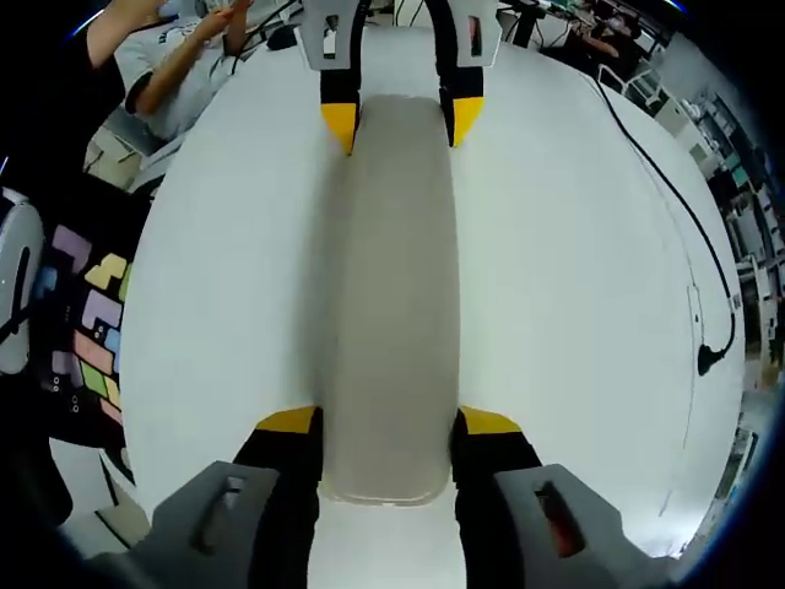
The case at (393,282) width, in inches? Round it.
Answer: Roughly 2 in.
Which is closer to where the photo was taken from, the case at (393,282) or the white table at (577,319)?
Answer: The case.
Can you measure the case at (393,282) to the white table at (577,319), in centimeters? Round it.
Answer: Just about 12 cm.
